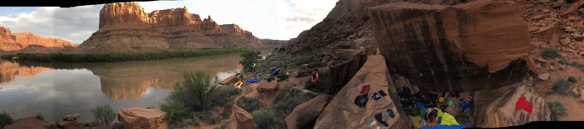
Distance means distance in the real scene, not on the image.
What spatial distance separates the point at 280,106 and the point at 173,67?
22375mm

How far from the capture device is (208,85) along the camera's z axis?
9000mm

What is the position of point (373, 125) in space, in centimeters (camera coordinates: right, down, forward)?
(146, 109, 401)

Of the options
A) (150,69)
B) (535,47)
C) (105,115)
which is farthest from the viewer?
(150,69)

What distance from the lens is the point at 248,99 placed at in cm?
916

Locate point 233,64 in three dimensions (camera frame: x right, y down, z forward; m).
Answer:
(-7.95, 0.02, 30.34)

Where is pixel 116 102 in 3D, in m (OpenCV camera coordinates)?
(-8.76, 1.88, 11.14)

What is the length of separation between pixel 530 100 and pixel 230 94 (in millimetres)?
9424

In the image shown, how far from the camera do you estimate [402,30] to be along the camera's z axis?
16.7 ft

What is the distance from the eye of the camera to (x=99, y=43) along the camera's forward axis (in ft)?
179

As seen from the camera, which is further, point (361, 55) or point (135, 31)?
point (135, 31)

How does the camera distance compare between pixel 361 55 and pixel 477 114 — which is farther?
pixel 361 55

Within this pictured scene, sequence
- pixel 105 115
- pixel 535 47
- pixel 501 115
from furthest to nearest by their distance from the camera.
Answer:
pixel 105 115 > pixel 535 47 > pixel 501 115

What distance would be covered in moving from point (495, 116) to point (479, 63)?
1107 mm

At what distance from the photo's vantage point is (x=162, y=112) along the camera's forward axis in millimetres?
7355

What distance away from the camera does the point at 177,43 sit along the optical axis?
238ft

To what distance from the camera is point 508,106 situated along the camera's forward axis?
3.77 metres

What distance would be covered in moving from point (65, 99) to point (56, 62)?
30476 millimetres

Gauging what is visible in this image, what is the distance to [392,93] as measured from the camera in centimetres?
505

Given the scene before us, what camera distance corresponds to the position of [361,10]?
2219 cm

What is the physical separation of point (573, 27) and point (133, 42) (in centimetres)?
7277

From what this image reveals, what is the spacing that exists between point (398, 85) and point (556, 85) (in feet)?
9.86
